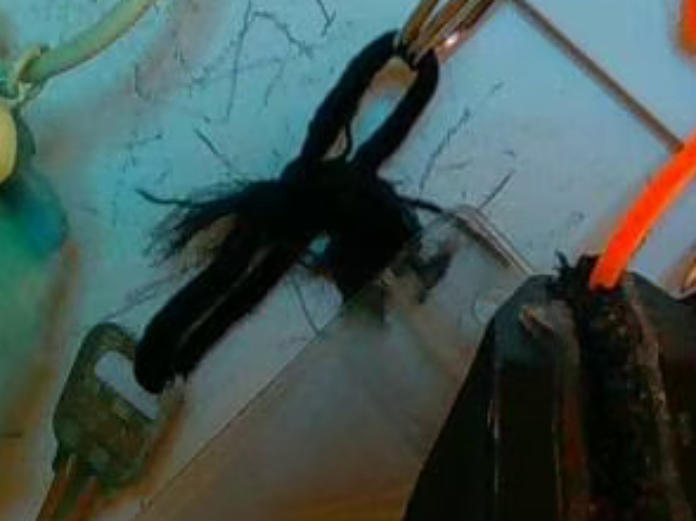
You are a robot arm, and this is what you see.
Input: does point [578, 505] sit closer to the lens than point [628, 133] does
Output: yes
Input: what's the real distance point [323, 427] to point [590, 174]
Tell me briefly.
Output: I get 4.7 centimeters.
Input: Quick one: depth of point [323, 427]? Tell me briefly.
Output: That's 12.6 centimeters.
